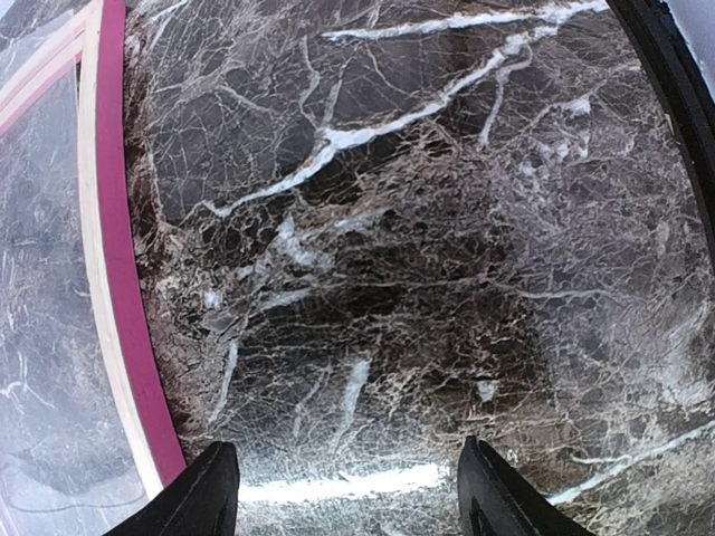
Query: How far away from the viewer does point (584, 355) sit (centimetres)? Answer in JSON.
Result: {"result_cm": 11.3}
Query: How far away from the viewer does point (163, 243) sit (centimetres)? Answer in JSON.
Result: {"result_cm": 15.7}
Query: How far away from the viewer does point (49, 185) sit (centimetres)? Answer in JSON.
Result: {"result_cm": 18.3}
Query: How far away from the viewer does point (608, 102) sit (centimetres)? Answer in JSON.
Result: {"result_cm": 10.7}
